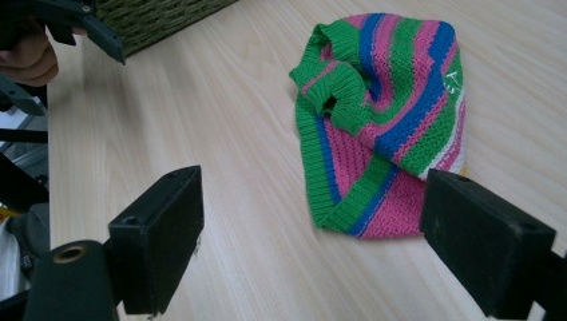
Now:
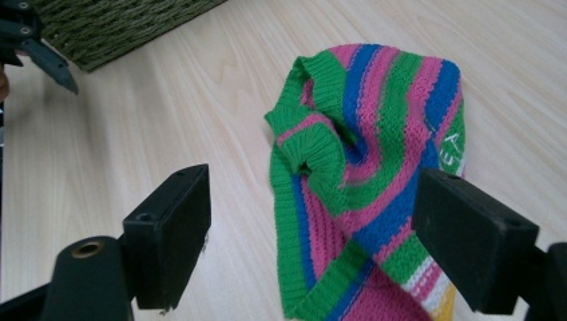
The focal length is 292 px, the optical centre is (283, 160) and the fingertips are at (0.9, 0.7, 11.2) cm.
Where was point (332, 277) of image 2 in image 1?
[357, 192]
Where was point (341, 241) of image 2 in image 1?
[362, 166]
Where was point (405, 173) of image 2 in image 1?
[416, 92]
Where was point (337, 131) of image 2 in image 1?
[356, 69]
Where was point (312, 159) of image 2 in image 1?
[336, 89]
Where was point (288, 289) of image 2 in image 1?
[317, 207]
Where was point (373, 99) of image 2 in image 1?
[385, 42]
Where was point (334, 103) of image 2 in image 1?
[352, 50]
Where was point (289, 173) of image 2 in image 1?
[313, 116]
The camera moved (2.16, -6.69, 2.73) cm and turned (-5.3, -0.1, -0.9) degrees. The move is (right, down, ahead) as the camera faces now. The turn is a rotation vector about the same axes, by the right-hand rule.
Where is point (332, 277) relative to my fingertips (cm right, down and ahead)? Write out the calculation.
Same point in image 1: (357, 192)
Lens distortion: small
Corrected for the turn = (357, 192) rotated by (5.3, 0.1, 0.9) degrees = (357, 166)
Shift in y = 166 - 277 = -111 px
Pixels from centre = 166 - 160 = 6 px
Depth = (focal length × move down - pixels from centre × move ahead) / shift = (292 × (-6.69) - 6 × 2.73) / (-111) = (-1953.48 - 16.38) / (-111) = -1969.86 / (-111) = 17.7 cm
Right of the camera = (x - centre x) × depth / focal length = (332 - 283) × 17.7 / 292 = 3.0 cm
Down from the camera = (y - centre y) × depth / focal length = (277 - 160) × 17.7 / 292 = 7.1 cm
Offset = (right, down, depth) - fingertips = (3.0, 7.1, 17.7) - (0.9, 0.7, 11.2) = (2.1, 6.4, 6.5) cm
Would closing now pinch that exact spot? no
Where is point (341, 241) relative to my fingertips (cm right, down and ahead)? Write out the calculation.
Same point in image 1: (362, 166)
Lens distortion: small
Corrected for the turn = (362, 166) rotated by (5.3, 0.1, 0.9) degrees = (363, 140)
Shift in y = 140 - 241 = -101 px
Pixels from centre = 140 - 160 = -20 px
Depth = (focal length × move down - pixels from centre × move ahead) / shift = (292 × (-6.69) - (-20) × 2.73) / (-101) = (-1953.48 - (-54.6)) / (-101) = -1898.88 / (-101) = 18.8 cm
Right of the camera = (x - centre x) × depth / focal length = (341 - 283) × 18.8 / 292 = 3.7 cm
Down from the camera = (y - centre y) × depth / focal length = (241 - 160) × 18.8 / 292 = 5.2 cm
Offset = (right, down, depth) - fingertips = (3.7, 5.2, 18.8) - (0.9, 0.7, 11.2) = (2.8, 4.5, 7.6) cm
Would closing now pinch that exact spot? no
